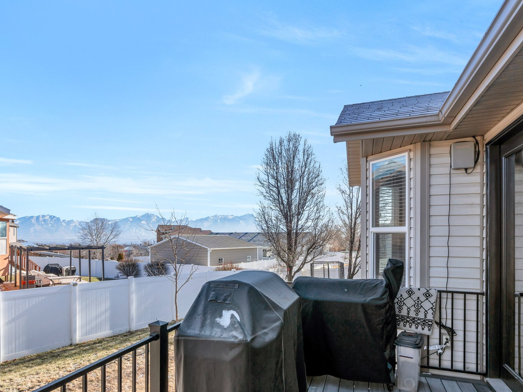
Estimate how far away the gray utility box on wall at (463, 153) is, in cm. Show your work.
Edge pixels: (464, 141), (464, 169)
Physical size ≈ 26.8 cm
Size in the image = 169 - 141 = 28 px
Focal length ≈ 340 px
Depth = focal length * physical size / size in the image = 340 * 26.8 / 28 = 325.4 cm
